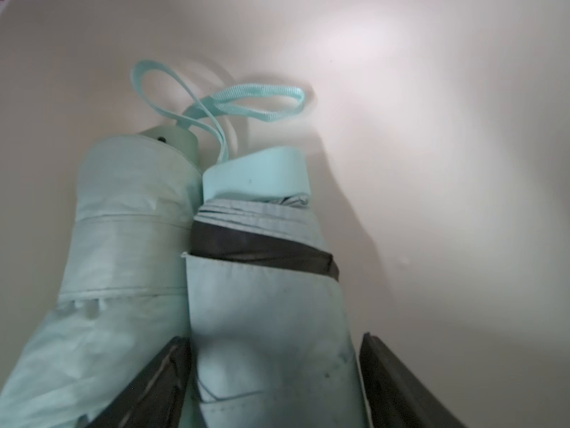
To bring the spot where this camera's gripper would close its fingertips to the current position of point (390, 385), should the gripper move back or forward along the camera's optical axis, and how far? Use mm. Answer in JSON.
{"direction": "back", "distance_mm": 22}

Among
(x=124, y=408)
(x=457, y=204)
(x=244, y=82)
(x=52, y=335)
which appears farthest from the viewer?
(x=244, y=82)

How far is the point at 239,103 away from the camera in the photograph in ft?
0.444

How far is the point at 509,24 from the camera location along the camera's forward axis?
0.374 feet

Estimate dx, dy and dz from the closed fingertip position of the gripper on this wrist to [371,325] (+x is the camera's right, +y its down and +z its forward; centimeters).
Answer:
(4.4, -0.2, 1.7)

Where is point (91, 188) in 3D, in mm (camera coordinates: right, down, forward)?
(-85, -11, 100)

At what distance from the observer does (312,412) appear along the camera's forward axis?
0.077 metres

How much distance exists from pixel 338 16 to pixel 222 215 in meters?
0.124

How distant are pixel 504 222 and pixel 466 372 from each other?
0.193 ft

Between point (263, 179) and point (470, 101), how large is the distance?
100 mm

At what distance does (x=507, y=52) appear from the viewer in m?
0.111

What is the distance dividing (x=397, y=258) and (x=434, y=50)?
96mm

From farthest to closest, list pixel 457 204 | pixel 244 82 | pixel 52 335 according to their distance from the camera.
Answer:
pixel 244 82 > pixel 457 204 > pixel 52 335

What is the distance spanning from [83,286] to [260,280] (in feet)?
0.230

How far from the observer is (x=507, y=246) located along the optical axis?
103 millimetres

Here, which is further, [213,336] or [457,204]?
[457,204]

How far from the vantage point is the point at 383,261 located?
0.114 meters

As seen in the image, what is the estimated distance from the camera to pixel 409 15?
126 millimetres

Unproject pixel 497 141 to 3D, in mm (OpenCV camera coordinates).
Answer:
(91, -29, 108)

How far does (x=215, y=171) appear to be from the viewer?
11.2 cm

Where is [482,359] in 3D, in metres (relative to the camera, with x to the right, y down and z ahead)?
(0.078, 0.054, 0.101)

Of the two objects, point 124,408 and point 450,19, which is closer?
point 124,408

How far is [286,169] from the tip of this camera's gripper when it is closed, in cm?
6.9

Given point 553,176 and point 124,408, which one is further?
point 553,176

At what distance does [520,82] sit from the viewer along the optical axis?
0.109 meters

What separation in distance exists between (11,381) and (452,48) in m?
0.218

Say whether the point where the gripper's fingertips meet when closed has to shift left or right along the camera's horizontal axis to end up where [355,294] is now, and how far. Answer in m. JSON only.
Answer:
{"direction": "right", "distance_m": 0.037}
